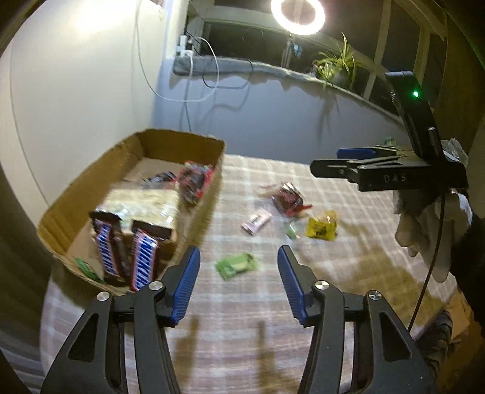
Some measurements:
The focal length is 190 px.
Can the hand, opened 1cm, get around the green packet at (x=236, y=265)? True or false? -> False
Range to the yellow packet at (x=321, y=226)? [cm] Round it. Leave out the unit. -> 25
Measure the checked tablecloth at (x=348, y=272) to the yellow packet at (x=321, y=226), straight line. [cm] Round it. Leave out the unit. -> 8
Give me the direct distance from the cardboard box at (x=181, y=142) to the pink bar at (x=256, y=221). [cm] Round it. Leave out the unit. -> 19
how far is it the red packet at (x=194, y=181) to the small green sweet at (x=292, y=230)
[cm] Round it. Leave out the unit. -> 15
